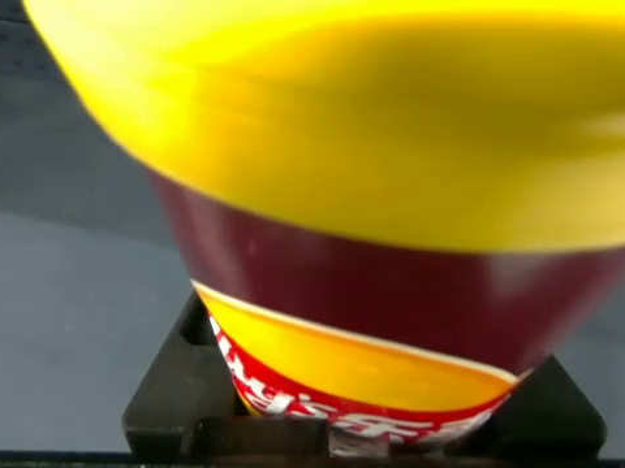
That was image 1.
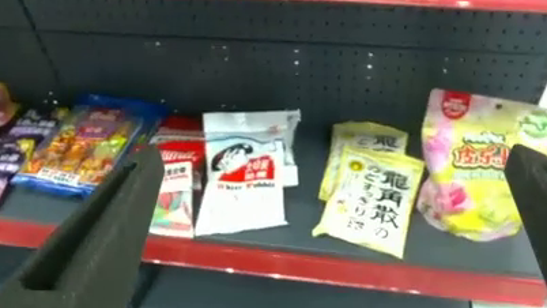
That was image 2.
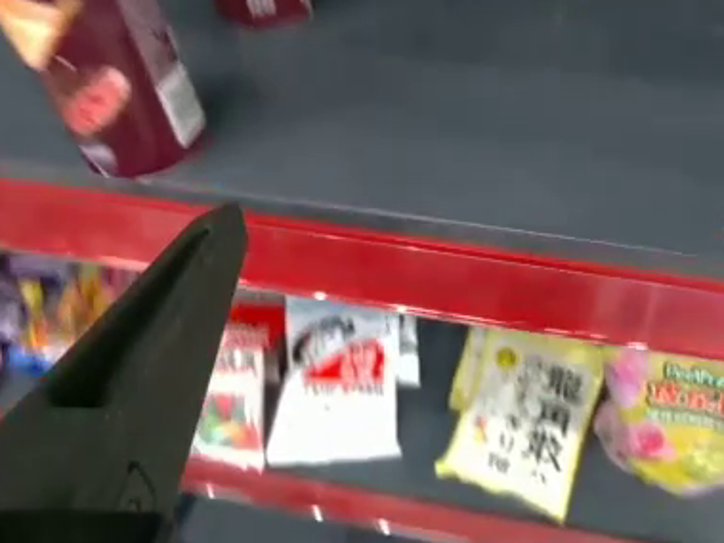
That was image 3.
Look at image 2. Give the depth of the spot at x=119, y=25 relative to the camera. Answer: 81.0cm
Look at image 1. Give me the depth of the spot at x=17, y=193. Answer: 30.0cm
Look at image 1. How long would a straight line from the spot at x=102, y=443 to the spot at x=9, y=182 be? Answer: 21.3cm
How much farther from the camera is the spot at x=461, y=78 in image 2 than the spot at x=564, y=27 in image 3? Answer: 35.7cm
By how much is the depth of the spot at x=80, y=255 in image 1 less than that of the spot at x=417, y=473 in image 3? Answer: 38.6cm
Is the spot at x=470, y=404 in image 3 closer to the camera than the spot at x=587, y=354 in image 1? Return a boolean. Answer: false
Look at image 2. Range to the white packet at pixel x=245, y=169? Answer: 72.1cm
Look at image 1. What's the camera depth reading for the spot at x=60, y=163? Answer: 32.5cm
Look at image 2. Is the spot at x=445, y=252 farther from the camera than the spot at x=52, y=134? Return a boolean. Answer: false
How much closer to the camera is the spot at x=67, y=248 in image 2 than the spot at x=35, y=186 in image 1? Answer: 21.9cm
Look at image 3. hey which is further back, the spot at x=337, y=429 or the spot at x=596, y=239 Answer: the spot at x=337, y=429
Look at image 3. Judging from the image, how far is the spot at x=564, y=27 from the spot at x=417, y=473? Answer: 45.6cm
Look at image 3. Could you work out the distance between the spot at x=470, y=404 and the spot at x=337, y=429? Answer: 14.2cm
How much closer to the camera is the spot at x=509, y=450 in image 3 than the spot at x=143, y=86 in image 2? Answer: 26.2cm
